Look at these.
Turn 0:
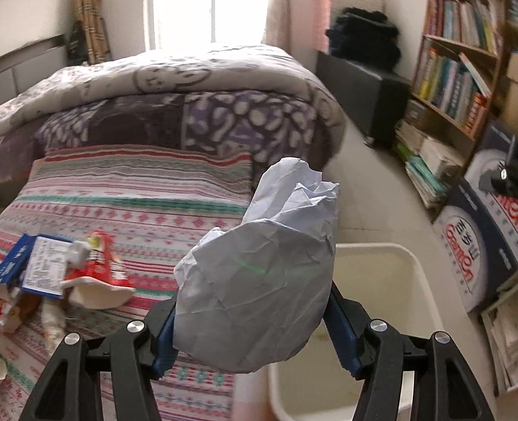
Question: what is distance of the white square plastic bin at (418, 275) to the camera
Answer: The white square plastic bin at (418, 275) sits about 26.8 cm away.

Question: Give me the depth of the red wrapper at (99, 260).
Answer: Roughly 20.6 cm.

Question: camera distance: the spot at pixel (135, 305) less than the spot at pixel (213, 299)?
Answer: No

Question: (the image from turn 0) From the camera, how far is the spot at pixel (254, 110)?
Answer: I'd say 44.8 cm.

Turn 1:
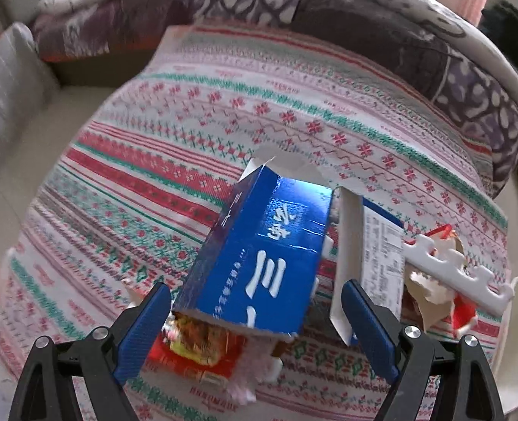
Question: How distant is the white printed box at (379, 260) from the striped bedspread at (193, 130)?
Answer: Around 20.9 cm, point to point.

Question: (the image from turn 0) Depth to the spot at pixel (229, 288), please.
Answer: Depth: 7.9 cm.

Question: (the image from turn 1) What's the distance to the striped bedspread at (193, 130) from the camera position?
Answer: 23.0 cm.

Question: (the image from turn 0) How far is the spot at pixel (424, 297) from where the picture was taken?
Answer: Estimated at 24.6 cm.

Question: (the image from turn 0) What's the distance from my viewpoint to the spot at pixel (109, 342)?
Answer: The camera is 6.1 cm from the spot at pixel (109, 342).

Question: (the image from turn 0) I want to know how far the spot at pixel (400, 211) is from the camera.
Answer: Looks like 76.6 cm.

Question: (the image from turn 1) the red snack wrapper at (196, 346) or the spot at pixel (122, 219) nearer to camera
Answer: The red snack wrapper at (196, 346), I think.

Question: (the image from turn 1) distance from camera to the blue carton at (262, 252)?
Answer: Maybe 13.1 cm.

